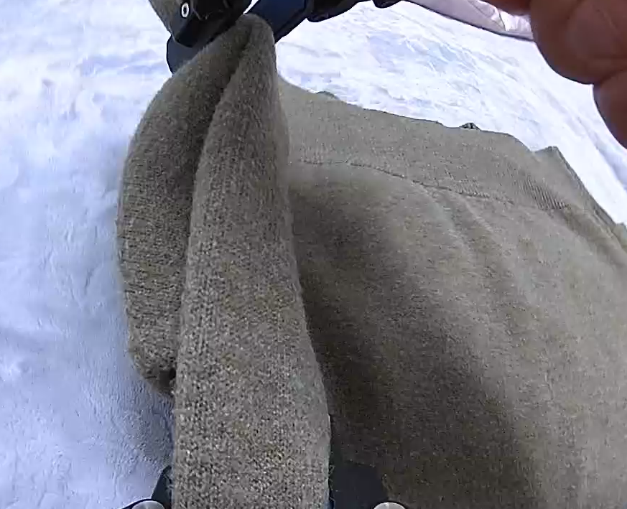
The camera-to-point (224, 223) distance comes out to 105mm.
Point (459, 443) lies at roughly 153mm from the camera.
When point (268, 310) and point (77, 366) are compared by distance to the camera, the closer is point (268, 310).
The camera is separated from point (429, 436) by 152mm.
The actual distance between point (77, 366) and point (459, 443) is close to 149mm.
